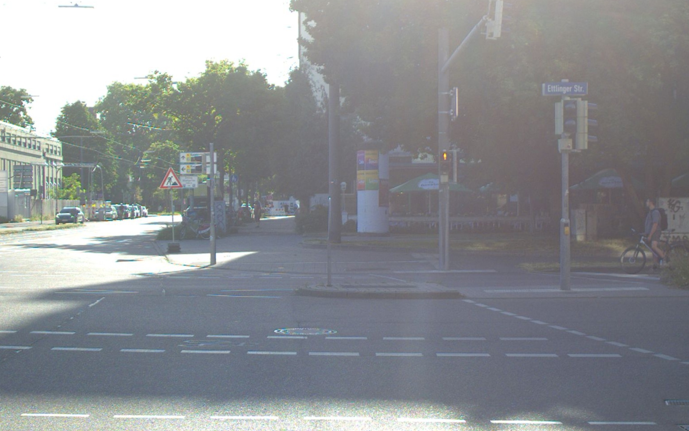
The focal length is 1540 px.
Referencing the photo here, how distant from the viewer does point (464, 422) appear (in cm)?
1154

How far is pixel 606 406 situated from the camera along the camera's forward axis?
12.7 meters

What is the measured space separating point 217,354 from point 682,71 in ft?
97.1

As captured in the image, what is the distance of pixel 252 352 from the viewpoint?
1655 cm

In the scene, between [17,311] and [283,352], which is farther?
[17,311]

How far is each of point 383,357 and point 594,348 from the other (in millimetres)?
2562

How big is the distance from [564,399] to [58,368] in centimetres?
489

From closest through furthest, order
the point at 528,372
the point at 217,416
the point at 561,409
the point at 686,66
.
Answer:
the point at 217,416, the point at 561,409, the point at 528,372, the point at 686,66

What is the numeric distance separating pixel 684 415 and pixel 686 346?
18.7 feet

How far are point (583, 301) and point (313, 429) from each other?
1317cm

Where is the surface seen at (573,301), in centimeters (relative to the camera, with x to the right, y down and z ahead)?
(352, 131, 2367)

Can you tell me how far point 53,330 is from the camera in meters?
18.6

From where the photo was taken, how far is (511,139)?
48766 mm

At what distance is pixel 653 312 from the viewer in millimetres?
21900

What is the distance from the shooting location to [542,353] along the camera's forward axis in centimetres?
1675

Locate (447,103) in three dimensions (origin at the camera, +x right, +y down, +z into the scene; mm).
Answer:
(3038, -3262, 45311)

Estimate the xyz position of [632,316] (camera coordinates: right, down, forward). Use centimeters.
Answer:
(396, 138, 2126)

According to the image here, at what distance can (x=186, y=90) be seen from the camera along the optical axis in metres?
76.4

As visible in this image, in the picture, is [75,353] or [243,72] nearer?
[75,353]

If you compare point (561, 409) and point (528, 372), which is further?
point (528, 372)

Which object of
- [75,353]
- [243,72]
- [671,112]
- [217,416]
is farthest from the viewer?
[243,72]

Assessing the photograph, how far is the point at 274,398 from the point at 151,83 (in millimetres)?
67896

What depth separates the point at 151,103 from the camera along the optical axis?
7885 centimetres
